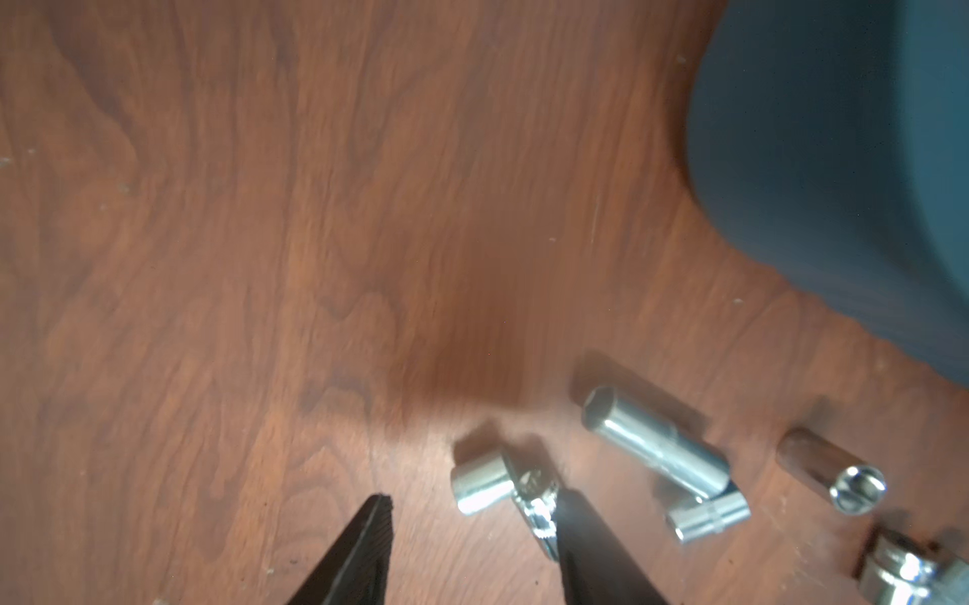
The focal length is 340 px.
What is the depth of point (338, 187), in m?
0.11
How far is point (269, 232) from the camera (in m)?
0.11
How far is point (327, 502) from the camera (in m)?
0.13
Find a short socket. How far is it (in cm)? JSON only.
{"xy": [480, 485], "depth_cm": 11.1}
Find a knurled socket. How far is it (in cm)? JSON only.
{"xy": [535, 503], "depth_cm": 11.3}
